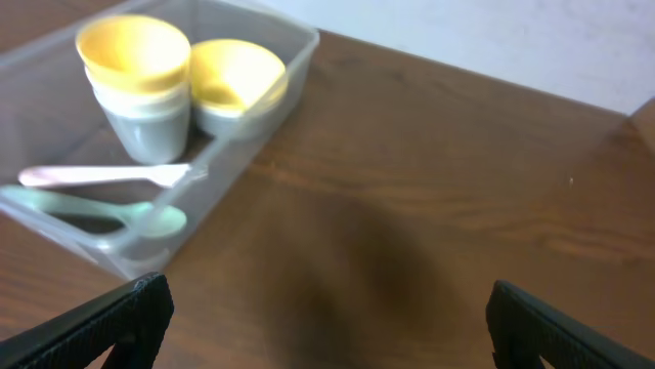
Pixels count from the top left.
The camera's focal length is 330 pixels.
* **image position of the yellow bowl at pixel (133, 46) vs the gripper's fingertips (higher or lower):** higher
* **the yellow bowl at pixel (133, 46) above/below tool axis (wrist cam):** 2.4 in up
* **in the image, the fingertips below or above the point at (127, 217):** below
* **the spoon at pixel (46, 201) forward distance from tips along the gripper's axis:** 7.2 in
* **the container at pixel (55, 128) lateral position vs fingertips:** 10.6 in left
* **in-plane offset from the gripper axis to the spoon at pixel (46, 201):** 9.7 in left, 2.5 in down
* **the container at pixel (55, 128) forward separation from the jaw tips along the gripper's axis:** 9.7 in
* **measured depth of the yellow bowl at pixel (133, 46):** 10.9 in
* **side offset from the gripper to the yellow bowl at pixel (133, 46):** 6.4 in left
